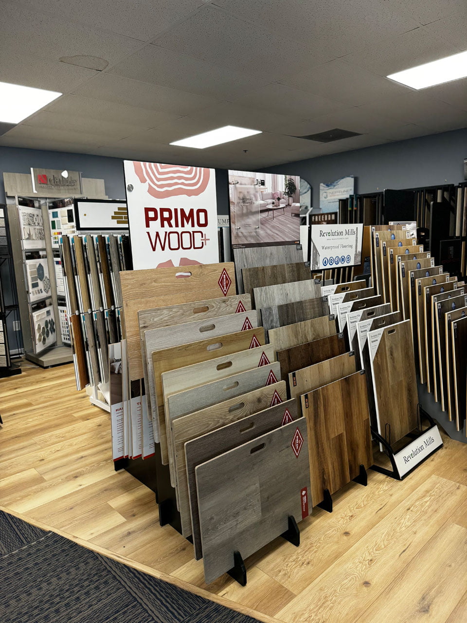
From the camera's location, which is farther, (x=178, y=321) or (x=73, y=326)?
(x=73, y=326)

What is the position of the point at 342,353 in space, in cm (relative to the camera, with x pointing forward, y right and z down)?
(222, 57, 22)

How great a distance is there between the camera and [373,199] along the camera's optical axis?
621cm

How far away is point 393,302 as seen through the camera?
109 inches

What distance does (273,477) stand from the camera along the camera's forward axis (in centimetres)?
165

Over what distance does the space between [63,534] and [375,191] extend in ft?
20.5

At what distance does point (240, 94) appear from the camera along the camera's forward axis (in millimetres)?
3799

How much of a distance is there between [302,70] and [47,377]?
379 centimetres

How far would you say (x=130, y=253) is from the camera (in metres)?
2.24

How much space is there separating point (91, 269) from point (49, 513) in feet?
4.61

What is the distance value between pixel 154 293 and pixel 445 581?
1.55 metres

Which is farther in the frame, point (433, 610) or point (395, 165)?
point (395, 165)

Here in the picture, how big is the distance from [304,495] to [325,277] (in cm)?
200

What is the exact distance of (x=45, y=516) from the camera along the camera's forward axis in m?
2.08

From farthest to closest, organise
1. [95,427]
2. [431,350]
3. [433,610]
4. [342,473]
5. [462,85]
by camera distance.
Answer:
[462,85], [95,427], [431,350], [342,473], [433,610]

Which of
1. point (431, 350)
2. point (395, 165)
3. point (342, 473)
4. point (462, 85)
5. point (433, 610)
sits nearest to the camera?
point (433, 610)

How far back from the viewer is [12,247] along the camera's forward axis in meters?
5.22

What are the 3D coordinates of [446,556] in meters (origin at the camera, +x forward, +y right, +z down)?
(1.65, 0.82, 0.95)

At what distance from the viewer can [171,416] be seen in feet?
5.00

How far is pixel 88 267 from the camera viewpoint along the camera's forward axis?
2750mm

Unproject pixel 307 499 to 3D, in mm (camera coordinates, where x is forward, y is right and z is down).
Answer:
(1805, 312, 794)

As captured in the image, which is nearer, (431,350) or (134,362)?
(134,362)

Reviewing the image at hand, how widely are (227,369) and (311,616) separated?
89cm
